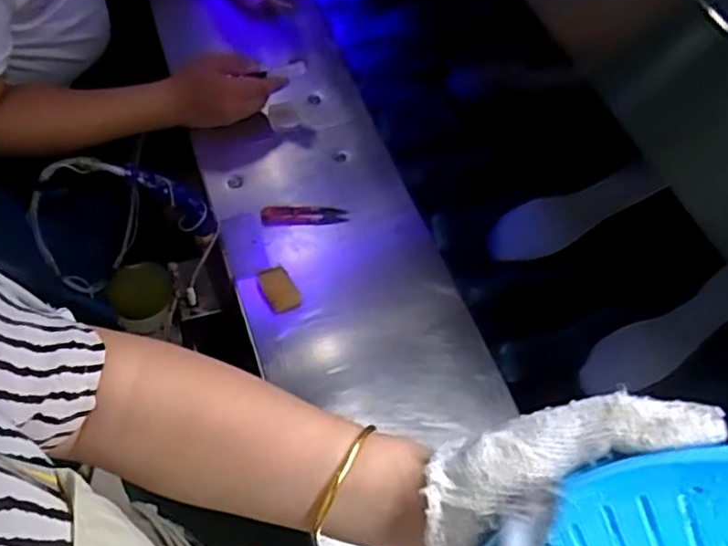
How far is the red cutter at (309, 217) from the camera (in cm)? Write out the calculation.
Edges: (259, 216), (348, 216)
Physical size across the view: about 10.4 cm
Size in pixels = 348 - 259 = 89 px
Focal length: about 680 px
Depth = focal length * physical size / size in pixels = 680 * 10.4 / 89 = 79.5 cm
